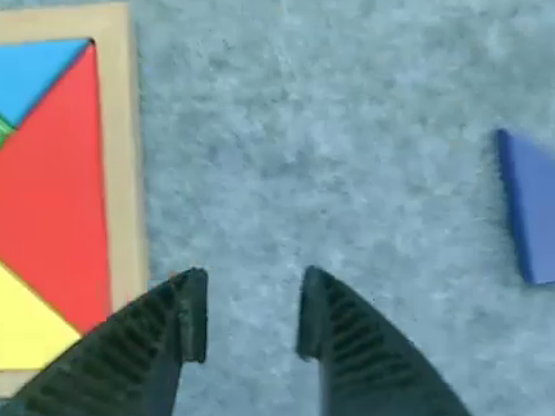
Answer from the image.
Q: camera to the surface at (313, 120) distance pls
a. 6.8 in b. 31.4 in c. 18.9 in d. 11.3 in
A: a
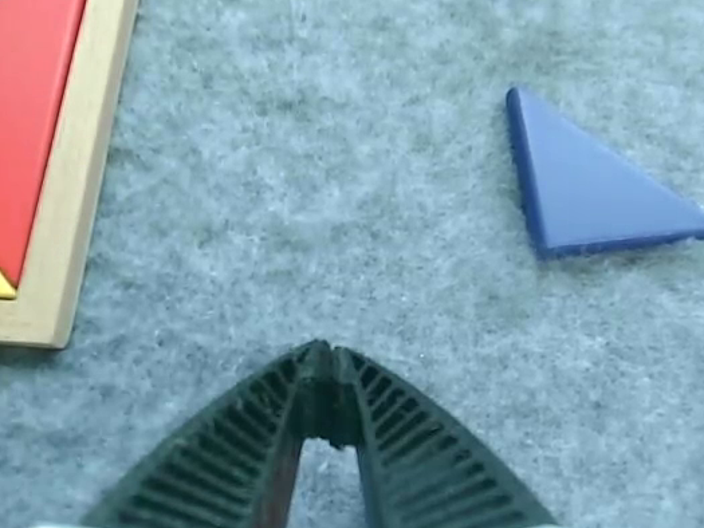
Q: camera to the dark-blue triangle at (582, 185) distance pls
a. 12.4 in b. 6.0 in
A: b
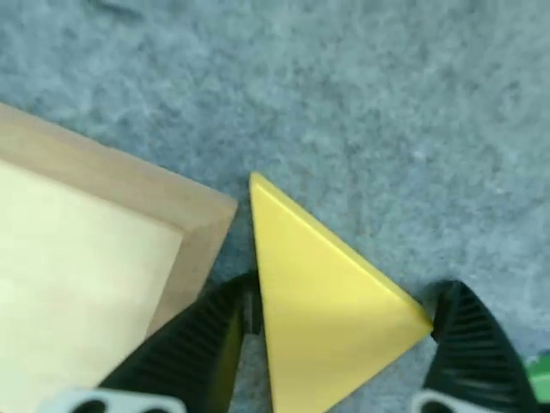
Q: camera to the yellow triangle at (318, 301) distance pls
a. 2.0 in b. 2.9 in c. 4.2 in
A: c
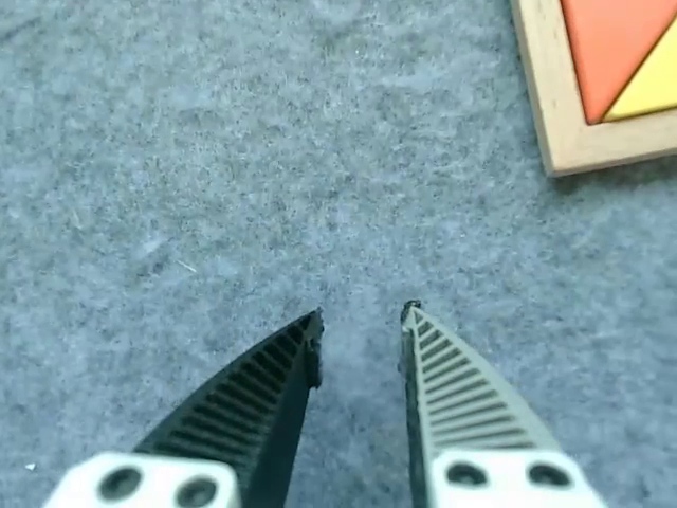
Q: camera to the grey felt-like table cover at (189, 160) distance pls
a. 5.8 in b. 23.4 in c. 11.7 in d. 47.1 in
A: a
